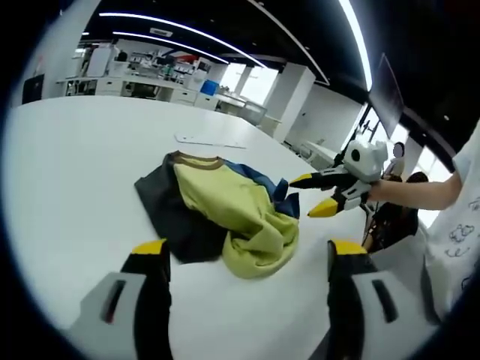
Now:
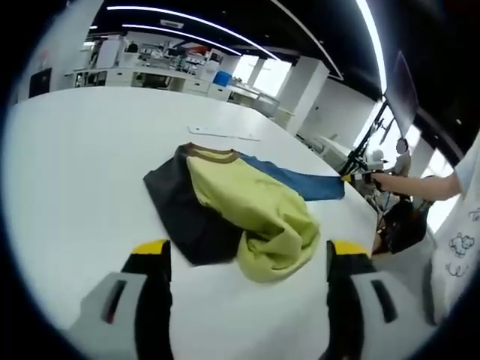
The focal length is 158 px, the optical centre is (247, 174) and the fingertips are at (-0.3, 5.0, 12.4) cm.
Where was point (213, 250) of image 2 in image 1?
[200, 249]
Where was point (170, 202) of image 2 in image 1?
[159, 206]
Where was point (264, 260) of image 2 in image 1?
[248, 257]
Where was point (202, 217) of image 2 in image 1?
[189, 219]
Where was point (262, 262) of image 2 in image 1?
[246, 259]
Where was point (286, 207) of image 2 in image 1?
[268, 208]
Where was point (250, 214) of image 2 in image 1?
[234, 215]
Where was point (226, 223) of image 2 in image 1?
[212, 224]
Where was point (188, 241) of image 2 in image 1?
[176, 241]
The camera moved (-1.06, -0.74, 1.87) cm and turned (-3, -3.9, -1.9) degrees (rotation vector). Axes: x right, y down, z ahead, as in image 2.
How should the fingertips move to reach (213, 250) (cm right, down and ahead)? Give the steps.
Match in image 1: (200, 249)
Lens distortion: significant, but it mostly cancels in the depth
Without the rotation = (200, 249) rotated by (3, 3.9, 1.9) degrees = (210, 237)
Shift in y = 237 - 250 = -13 px
Pixels from centre = 237 - 174 = 63 px
Depth = (focal length * move down - pixels from centre * move ahead) / shift = (158 * (-0.74) - 63 * 1.87) / (-13) = (-116.92 - 117.81) / (-13) = -234.73 / (-13) = 18.1 cm
Right of the camera: about -4.3 cm
Down from the camera: about 9.6 cm
From the fingertips = (right, down, depth) - fingertips = (-4.3, 9.6, 18.1) - (-0.3, 5.0, 12.4) = (-4.0, 4.6, 5.7) cm
Between the fingers? no
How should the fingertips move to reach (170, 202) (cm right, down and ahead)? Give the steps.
Match in image 1: (159, 206)
Lens distortion: too large to triangulate
Depth: about 21.2 cm
Right of the camera: about -11.3 cm
Down from the camera: about 4.0 cm
From the fingertips = (right, down, depth) - fingertips = (-11.3, 4.0, 21.2) - (-0.3, 5.0, 12.4) = (-11.0, -1.0, 8.8) cm
Between the fingers? no
